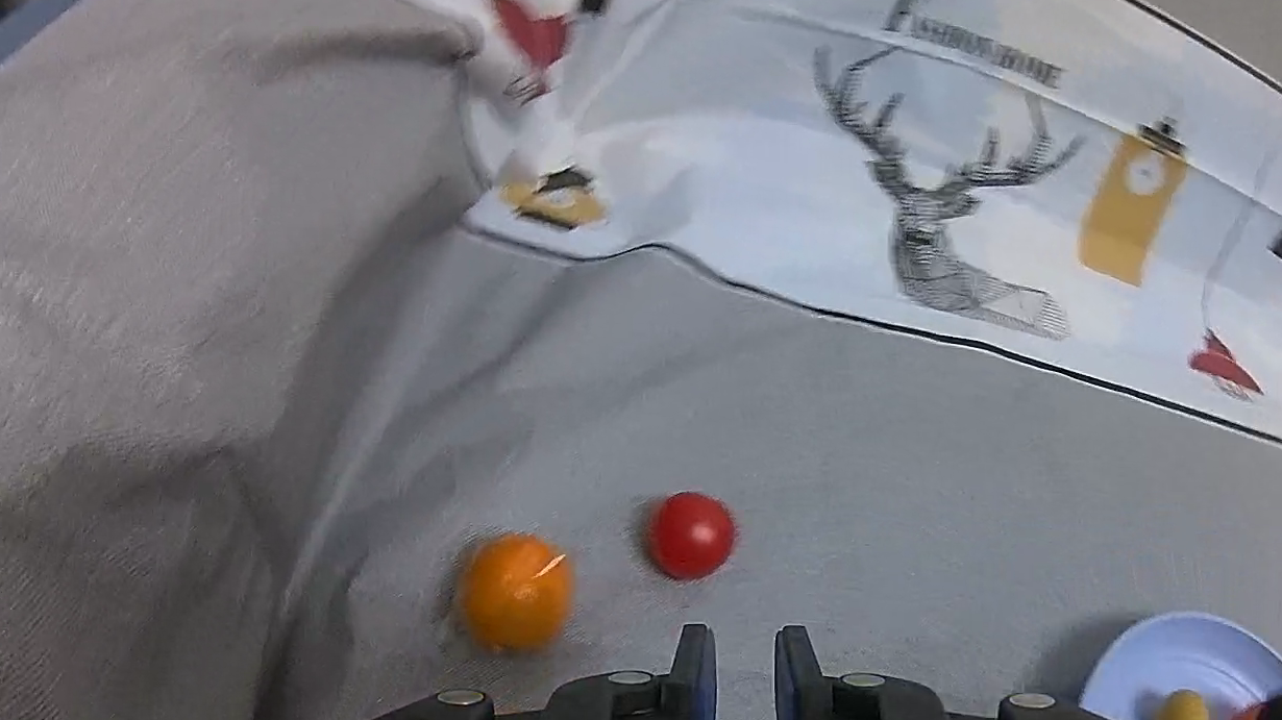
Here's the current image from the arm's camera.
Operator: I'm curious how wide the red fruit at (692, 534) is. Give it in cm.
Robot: I'd say 3.4 cm.
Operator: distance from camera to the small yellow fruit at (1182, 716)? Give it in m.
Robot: I'd estimate 0.293 m.
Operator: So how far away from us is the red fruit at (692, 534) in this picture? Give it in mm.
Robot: It's 279 mm away.
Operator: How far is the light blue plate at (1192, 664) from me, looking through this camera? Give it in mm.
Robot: Maybe 329 mm.
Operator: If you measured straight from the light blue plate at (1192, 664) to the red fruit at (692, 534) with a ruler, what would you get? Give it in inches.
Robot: Looks like 10.0 in.
